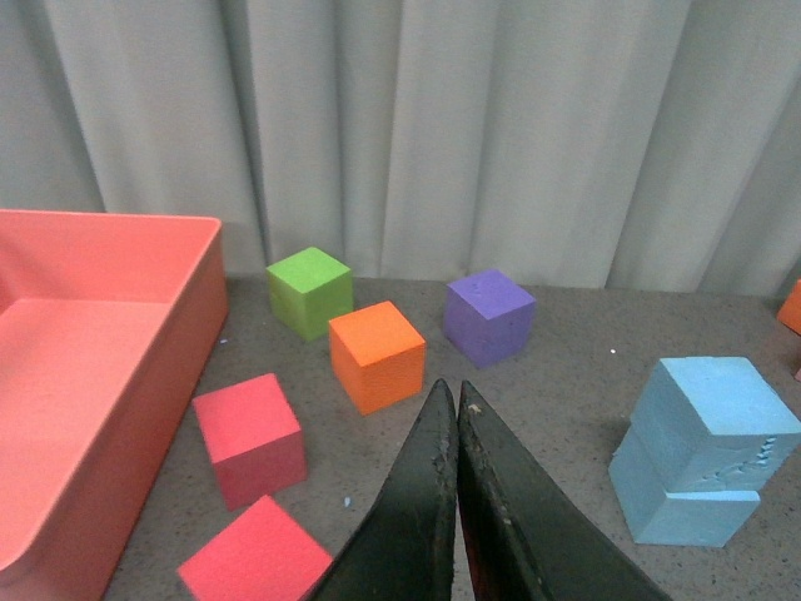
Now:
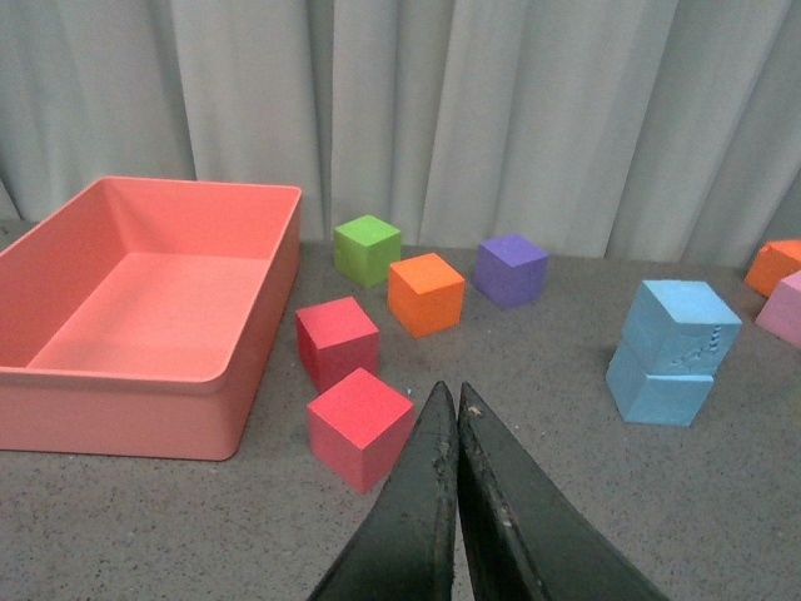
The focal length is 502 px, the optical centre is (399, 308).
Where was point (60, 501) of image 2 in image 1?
out of view
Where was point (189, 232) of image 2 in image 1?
[90, 273]
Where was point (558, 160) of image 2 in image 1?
[547, 175]
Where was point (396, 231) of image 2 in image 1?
[344, 269]
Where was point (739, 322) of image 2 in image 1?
[799, 428]
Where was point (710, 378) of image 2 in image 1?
[755, 496]
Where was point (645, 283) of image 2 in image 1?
[663, 362]
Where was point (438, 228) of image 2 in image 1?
[403, 258]
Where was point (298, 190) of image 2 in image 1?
[215, 221]
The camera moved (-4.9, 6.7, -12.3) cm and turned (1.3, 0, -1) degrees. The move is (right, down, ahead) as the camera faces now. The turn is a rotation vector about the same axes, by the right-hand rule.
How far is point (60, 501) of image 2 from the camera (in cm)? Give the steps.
In image 1: out of view, so can't triangulate
Depth by eye ≈ 36.4 cm
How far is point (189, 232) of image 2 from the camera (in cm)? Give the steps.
In image 1: (90, 273)
Lens distortion: small
Corrected for the turn = (90, 273) rotated by (-1.3, 0, 1) degrees = (91, 279)
Disparity in x = 91 - 189 = -98 px
Pixels from centre = 91 - 399 = -308 px
Depth = (focal length × move right - pixels from centre × move ahead) / disparity = (502 × (-4.9) - (-308) × (-12.3)) / (-98) = (-2459.8 - 3788.4) / (-98) = -6248.2 / (-98) = 63.8 cm
